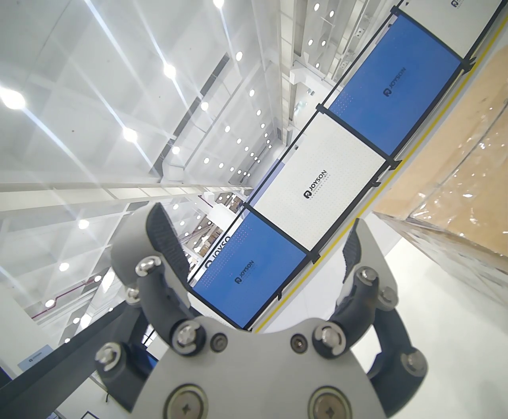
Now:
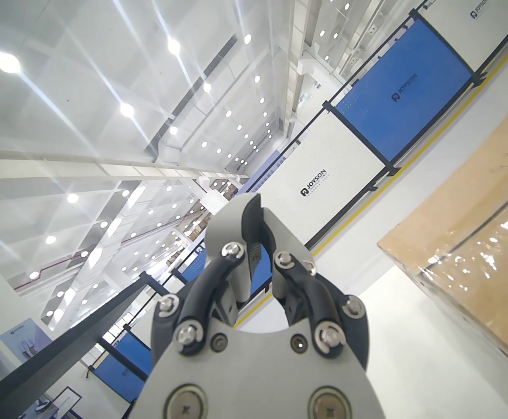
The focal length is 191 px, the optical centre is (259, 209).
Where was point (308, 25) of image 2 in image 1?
[296, 36]
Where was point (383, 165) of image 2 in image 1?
[383, 159]
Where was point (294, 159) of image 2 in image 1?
[293, 164]
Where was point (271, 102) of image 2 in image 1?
[267, 113]
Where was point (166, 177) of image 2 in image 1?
[172, 196]
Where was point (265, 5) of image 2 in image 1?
[252, 22]
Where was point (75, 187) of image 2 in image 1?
[85, 213]
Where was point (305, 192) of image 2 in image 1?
[308, 194]
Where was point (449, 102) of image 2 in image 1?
[441, 90]
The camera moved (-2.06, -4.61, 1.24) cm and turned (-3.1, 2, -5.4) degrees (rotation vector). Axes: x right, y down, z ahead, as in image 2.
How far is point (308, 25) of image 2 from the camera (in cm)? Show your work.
Match in image 1: (296, 36)
Lens distortion: too large to triangulate
Depth ≈ 939.3 cm
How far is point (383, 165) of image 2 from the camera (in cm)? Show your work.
Match in image 1: (383, 159)
Lens distortion: small
With the camera's turn undone = (383, 159) rotated by (3.1, -2, 5.4) degrees = (380, 161)
Shift in y = 161 − 165 = -4 px, too small to triangulate
Depth ≈ 218.0 cm
